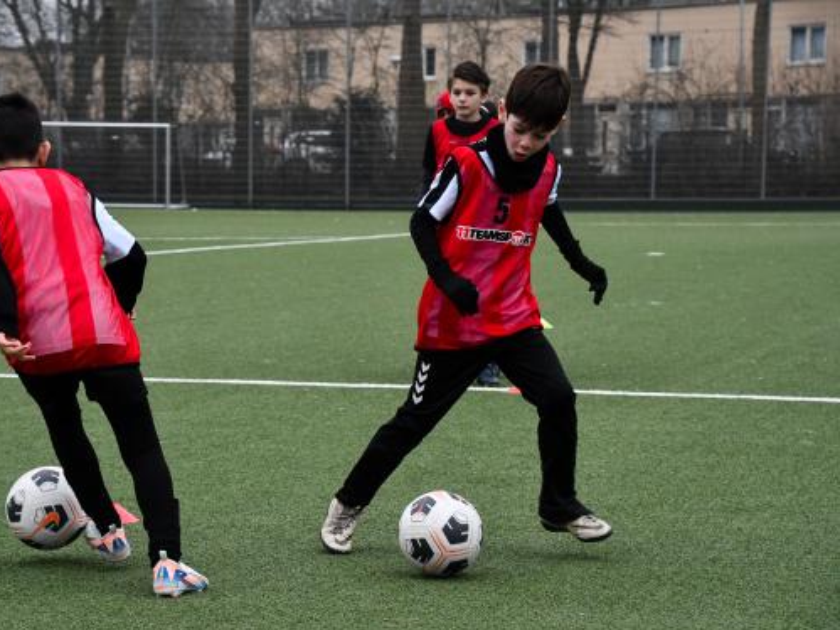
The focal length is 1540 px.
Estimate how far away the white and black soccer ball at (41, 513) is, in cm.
477.3
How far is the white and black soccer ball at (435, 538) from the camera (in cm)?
452.3
